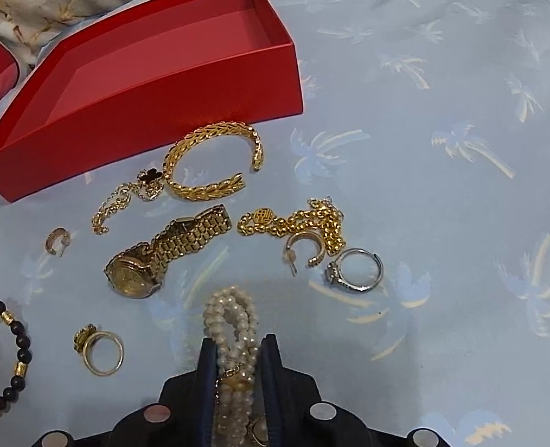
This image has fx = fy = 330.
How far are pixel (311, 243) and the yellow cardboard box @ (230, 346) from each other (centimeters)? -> not in frame
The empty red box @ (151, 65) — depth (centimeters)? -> 29.2
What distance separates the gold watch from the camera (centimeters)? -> 14.8
